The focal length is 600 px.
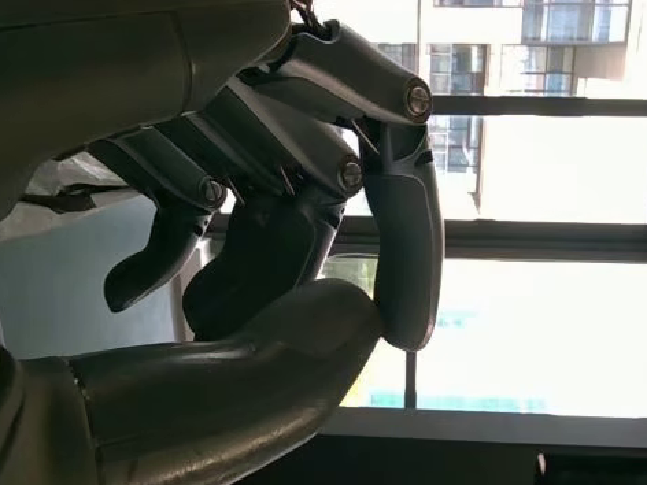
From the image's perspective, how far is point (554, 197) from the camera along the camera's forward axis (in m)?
2.654

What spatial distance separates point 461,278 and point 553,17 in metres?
1.271

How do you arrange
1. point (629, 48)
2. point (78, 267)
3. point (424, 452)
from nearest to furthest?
1. point (424, 452)
2. point (78, 267)
3. point (629, 48)

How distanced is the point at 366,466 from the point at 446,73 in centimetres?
241.9

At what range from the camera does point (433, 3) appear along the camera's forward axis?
252.2 centimetres

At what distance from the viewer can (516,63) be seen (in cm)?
252.4

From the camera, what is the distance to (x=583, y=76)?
248.5cm

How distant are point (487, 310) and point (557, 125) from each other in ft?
3.156

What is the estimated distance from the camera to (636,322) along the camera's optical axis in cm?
279.5

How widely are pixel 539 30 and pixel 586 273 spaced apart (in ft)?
3.805

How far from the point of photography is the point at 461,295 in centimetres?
292.8

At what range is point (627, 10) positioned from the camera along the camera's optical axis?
2.374m

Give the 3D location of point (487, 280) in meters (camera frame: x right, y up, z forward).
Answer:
(0.814, -0.187, 2.880)

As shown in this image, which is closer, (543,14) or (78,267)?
(78,267)

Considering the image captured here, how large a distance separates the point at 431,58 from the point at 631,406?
202.5 centimetres

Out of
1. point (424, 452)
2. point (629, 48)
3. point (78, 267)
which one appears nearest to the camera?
point (424, 452)

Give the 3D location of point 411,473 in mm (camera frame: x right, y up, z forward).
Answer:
(62, -160, 407)

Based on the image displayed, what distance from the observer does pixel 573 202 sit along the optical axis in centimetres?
264.2

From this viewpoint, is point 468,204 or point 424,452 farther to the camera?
point 468,204

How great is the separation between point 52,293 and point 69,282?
0.107ft

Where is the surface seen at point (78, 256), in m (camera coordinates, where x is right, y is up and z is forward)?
(-0.252, -0.015, 0.634)

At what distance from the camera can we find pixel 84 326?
647 mm
